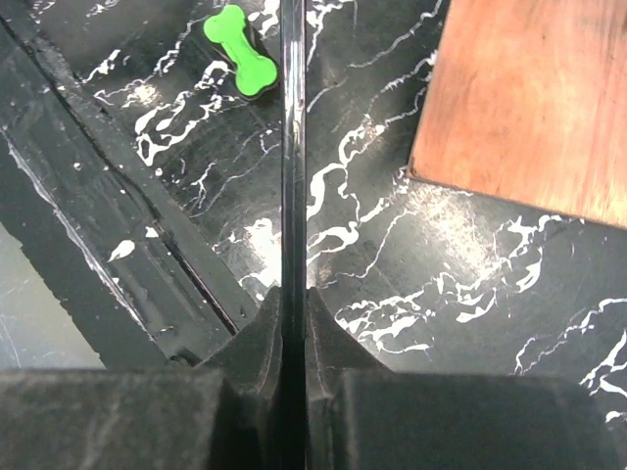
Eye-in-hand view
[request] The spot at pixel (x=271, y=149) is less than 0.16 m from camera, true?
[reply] No
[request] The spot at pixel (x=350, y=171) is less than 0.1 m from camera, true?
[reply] No
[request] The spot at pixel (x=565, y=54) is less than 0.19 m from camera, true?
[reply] No
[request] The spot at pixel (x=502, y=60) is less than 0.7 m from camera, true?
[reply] Yes
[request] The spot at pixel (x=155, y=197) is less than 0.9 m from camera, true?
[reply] Yes
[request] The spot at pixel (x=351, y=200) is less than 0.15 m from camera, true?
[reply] No
